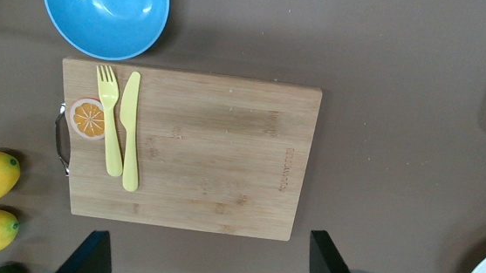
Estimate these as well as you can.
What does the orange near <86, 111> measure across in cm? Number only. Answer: 4.5
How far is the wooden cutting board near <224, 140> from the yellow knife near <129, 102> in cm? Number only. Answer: 13.3
